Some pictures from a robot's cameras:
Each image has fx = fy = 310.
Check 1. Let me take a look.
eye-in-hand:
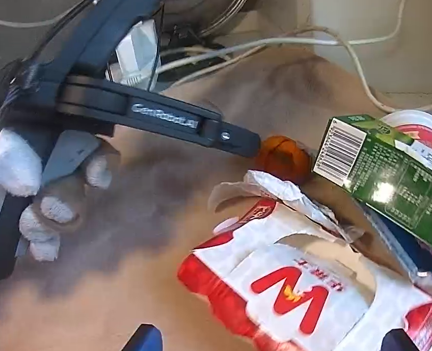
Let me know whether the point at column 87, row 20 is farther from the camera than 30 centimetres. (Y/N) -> N
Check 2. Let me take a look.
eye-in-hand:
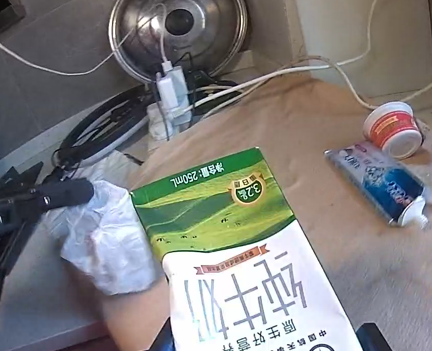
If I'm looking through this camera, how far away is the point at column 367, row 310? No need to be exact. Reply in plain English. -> Roughly 21 centimetres from the viewpoint.
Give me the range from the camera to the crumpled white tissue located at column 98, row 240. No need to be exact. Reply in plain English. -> Depth: 23 centimetres.
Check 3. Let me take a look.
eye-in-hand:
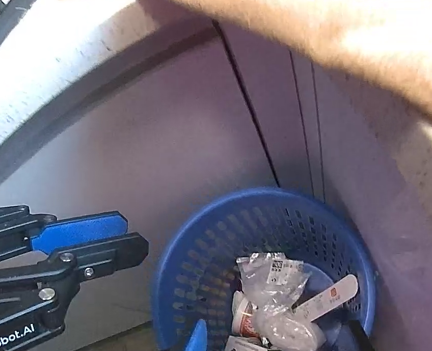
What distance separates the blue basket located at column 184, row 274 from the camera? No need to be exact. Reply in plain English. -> The depth is 41 centimetres.
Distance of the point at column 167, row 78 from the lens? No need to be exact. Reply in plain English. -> Roughly 27 centimetres from the viewpoint.
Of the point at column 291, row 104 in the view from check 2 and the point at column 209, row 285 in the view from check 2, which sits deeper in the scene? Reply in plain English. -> I'd go with the point at column 291, row 104 in the view from check 2.
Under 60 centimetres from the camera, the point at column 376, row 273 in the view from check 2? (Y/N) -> Y
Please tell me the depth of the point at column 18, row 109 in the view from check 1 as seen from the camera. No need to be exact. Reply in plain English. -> 13 centimetres or so.
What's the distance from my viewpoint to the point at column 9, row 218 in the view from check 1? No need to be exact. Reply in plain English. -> It's roughly 16 centimetres from the lens.
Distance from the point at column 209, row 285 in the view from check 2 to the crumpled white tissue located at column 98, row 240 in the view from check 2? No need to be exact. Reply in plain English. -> Best guess: 16 centimetres.
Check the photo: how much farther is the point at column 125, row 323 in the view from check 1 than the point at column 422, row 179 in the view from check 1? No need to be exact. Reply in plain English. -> The point at column 125, row 323 in the view from check 1 is 5 centimetres farther back.
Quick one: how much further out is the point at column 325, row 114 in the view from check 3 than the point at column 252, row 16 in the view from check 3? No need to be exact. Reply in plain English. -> The point at column 325, row 114 in the view from check 3 is 14 centimetres farther back.
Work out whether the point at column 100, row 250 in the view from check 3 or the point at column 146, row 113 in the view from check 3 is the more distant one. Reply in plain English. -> It would be the point at column 146, row 113 in the view from check 3.
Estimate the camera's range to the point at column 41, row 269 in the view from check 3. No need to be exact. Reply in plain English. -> Approximately 11 centimetres.
